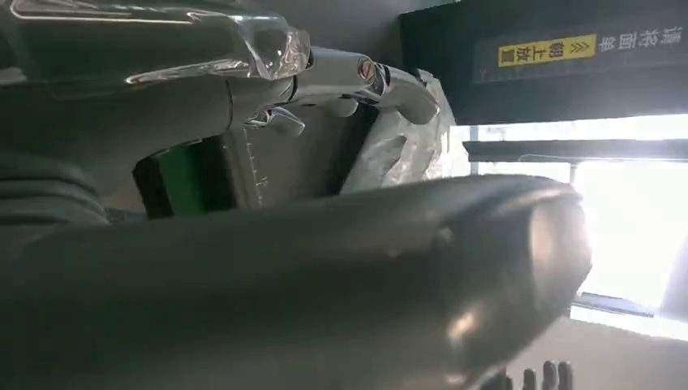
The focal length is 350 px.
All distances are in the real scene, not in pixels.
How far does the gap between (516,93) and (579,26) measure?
0.087 m

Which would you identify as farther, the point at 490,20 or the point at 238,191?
the point at 490,20

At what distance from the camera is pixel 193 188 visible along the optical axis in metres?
0.246

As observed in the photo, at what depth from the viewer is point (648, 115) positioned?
0.359 meters

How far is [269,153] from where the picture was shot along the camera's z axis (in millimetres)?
259

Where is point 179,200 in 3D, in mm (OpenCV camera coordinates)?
(-121, 2, 246)

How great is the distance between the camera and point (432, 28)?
432 millimetres

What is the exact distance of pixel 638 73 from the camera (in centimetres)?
35.3

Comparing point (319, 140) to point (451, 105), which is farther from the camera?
point (451, 105)

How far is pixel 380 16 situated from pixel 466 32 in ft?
0.348

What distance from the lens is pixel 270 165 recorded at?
0.260 m

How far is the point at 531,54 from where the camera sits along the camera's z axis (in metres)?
0.392

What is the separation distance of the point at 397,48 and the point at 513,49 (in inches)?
5.46

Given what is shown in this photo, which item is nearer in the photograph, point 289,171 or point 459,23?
point 289,171

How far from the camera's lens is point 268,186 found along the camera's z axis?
0.846 feet

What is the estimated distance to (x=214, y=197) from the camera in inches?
9.58

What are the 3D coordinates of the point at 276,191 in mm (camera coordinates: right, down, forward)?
(-56, -4, 266)

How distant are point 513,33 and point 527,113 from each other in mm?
92

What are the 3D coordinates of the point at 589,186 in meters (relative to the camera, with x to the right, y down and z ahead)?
(1.897, -0.083, 2.719)

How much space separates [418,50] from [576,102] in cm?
19.6

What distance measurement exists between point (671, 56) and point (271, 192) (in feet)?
1.331
